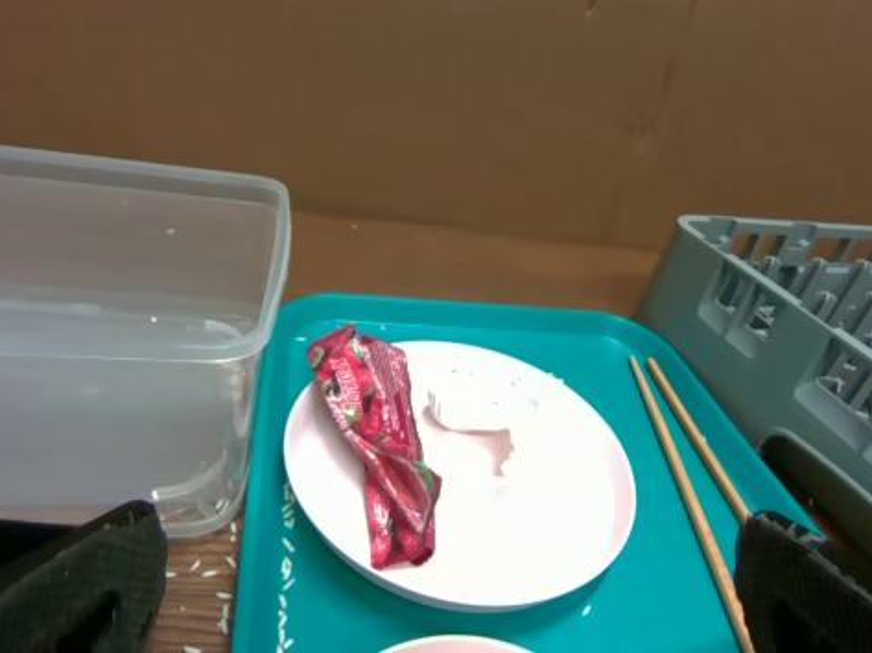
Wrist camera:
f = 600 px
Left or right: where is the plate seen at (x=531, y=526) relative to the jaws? For the plate seen at (x=531, y=526), it's right.
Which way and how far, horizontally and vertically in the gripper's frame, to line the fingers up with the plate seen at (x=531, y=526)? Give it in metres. Move the gripper 0.040 meters to the right and 0.154 meters down.
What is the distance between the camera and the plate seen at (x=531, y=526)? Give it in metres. Looks like 0.304 meters.
